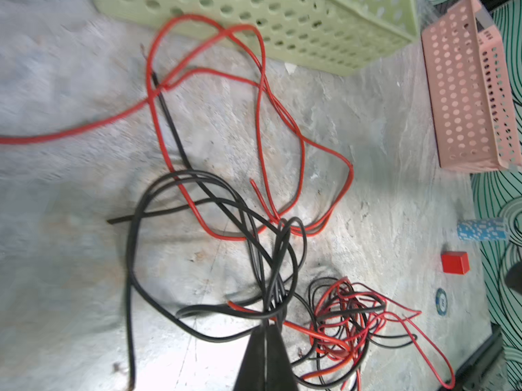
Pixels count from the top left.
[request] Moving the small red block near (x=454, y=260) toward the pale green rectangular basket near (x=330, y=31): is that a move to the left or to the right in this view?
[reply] Left.
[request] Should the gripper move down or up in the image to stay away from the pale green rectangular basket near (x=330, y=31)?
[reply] Down.
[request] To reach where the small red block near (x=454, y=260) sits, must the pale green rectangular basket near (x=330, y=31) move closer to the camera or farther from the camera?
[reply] Farther.
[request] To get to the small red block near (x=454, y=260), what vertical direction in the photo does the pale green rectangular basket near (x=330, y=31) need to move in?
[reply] Down.
